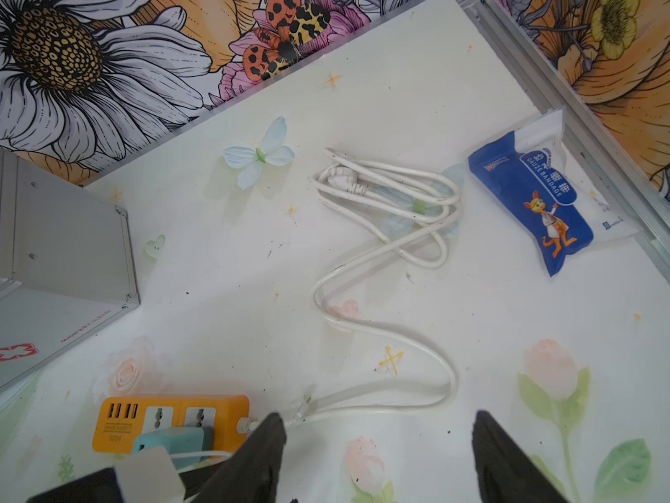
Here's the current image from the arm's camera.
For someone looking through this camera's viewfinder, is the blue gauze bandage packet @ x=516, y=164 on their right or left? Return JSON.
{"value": "right"}
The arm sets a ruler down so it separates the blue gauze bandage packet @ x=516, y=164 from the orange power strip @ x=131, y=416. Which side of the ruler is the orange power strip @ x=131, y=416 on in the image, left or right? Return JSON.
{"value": "left"}
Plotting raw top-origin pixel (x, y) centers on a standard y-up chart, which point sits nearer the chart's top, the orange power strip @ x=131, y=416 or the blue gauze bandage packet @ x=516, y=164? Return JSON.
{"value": "the orange power strip"}
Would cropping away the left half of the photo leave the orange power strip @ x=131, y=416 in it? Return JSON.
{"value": "no"}
